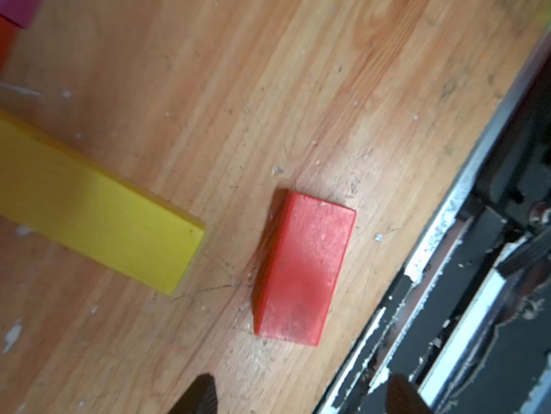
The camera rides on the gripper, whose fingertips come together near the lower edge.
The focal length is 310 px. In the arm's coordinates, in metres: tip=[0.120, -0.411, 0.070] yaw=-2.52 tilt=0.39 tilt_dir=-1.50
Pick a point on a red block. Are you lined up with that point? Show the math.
Red block: at (305, 261)
Going straight down, the gripper lands at: (281, 328)
Gap right in the picture: about 0.011 m
Gap up in the picture: about 0.027 m
Picture right, in the arm's axes = (cos(yaw), sin(yaw)) = (cos(-2.52), sin(-2.52)) = (-0.813, -0.582)
Picture up, in the arm's axes = (-sin(yaw), cos(yaw)) = (0.582, -0.813)
Move = gap right * picture right + gap up * picture up = 0.011 * (-0.813, -0.582) + 0.027 * (0.582, -0.813) = (0.007, -0.028) m
Goal = tip + move = (0.120, -0.411) + (0.007, -0.028) = (0.127, -0.439) m
Distance to move = sqrt(0.007^2 + (-0.028)^2) = 0.029 m
Lined up (within 0.02 m)? 0.029 >= 0.02, so no
